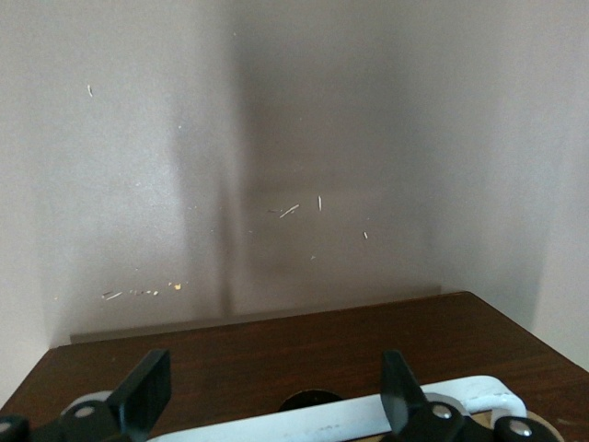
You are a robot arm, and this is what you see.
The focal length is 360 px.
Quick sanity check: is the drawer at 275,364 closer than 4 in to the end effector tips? yes
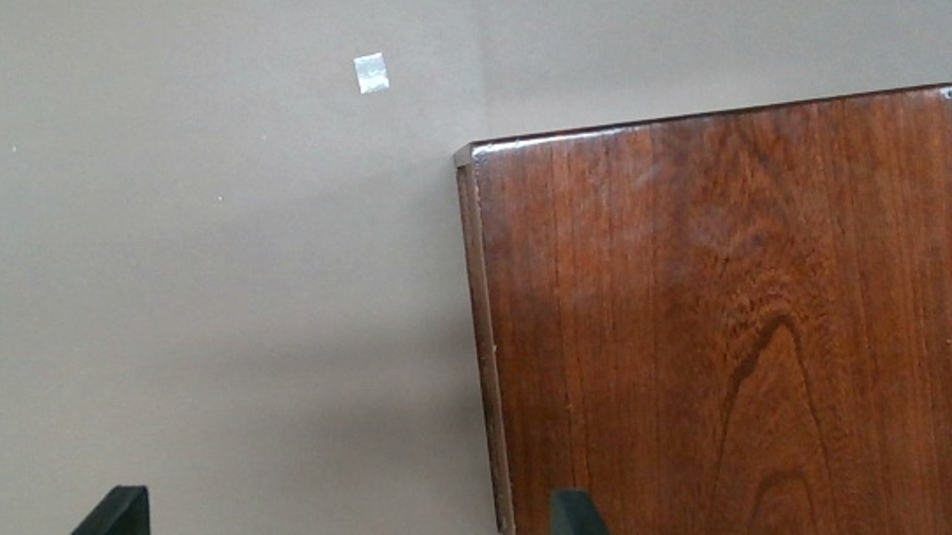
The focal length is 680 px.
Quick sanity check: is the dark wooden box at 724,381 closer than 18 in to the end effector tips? yes
